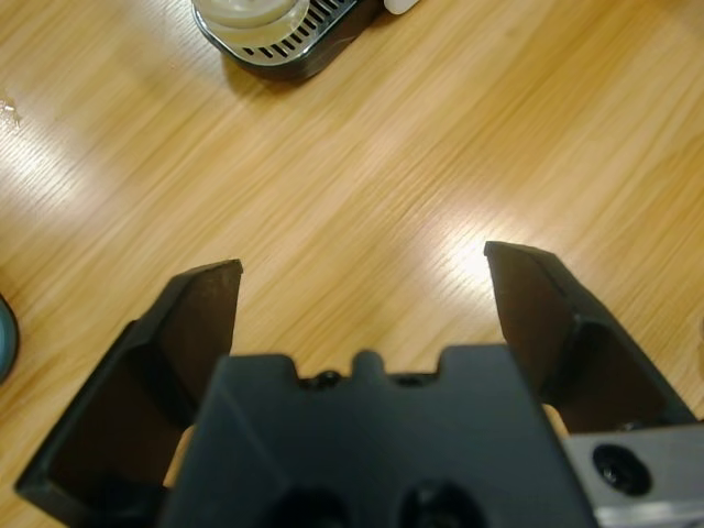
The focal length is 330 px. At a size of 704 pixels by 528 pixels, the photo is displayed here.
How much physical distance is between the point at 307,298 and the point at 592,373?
151 millimetres

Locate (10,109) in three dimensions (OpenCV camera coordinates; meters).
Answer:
(-0.235, -0.118, 0.208)

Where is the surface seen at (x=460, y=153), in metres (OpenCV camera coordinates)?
(0.064, -0.084, 0.208)

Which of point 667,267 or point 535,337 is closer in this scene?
point 535,337

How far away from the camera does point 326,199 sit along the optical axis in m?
0.20

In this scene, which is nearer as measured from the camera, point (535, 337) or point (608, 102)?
point (535, 337)

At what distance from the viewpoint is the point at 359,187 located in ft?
0.67

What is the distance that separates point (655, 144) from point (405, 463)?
0.28 metres

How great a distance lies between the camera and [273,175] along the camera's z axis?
8.08 inches

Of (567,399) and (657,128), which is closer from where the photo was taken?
(567,399)

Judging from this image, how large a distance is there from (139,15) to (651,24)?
1.173 feet

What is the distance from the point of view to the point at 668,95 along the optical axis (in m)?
0.21

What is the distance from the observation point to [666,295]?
19.9 cm

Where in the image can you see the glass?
(250, 14)

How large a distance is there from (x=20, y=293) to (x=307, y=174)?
192 mm

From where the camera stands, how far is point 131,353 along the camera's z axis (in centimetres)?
7.1

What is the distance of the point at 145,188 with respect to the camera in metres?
0.20

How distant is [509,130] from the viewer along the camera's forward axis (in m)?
0.21
